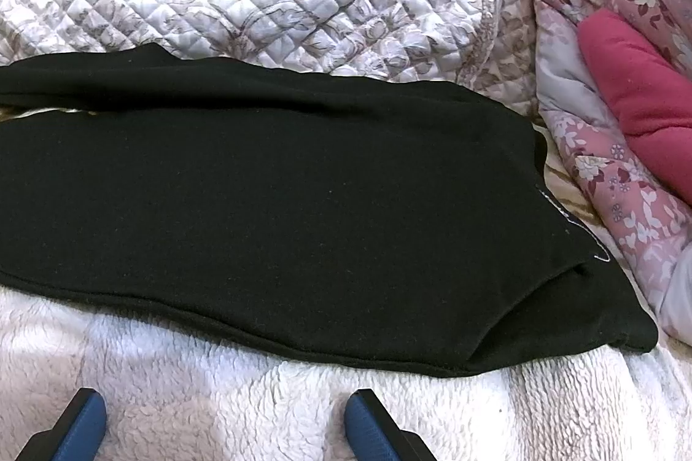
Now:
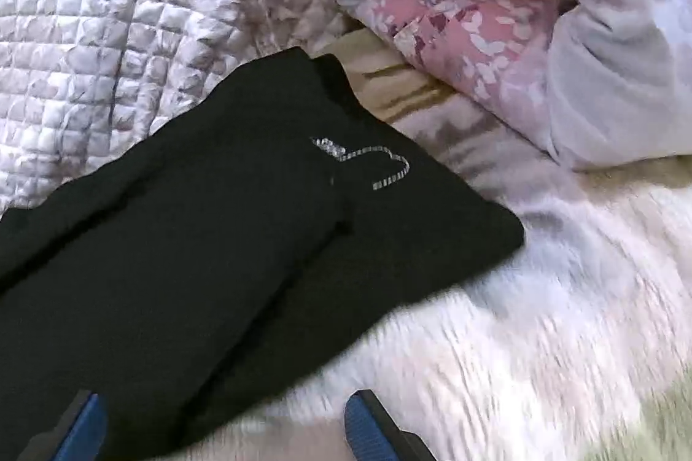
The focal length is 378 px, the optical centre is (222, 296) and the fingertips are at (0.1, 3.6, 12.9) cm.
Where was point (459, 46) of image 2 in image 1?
[633, 203]
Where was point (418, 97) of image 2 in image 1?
[582, 210]
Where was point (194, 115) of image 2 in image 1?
[434, 94]
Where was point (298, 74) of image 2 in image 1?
[526, 131]
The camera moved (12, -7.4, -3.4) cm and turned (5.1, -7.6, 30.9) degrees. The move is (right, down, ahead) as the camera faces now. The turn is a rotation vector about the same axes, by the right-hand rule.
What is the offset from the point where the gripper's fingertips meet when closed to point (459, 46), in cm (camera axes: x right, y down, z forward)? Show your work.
In image 1: (633, 203)
Lens distortion: too large to triangulate
Depth by eye ≈ 16.6 cm
Right of the camera ≈ 15.2 cm
Down from the camera ≈ -16.1 cm
From the fingertips = (right, down, depth) - fingertips = (15.2, -16.1, 16.6) - (0.1, 3.6, 12.9) = (15.1, -19.7, 3.7) cm
Between the fingers? no
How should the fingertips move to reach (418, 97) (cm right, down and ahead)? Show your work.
In image 1: (582, 210)
Lens distortion: too large to triangulate
Depth by eye ≈ 22.0 cm
Right of the camera ≈ 14.2 cm
Down from the camera ≈ -14.5 cm
From the fingertips = (right, down, depth) - fingertips = (14.2, -14.5, 22.0) - (0.1, 3.6, 12.9) = (14.1, -18.1, 9.1) cm
Between the fingers? no
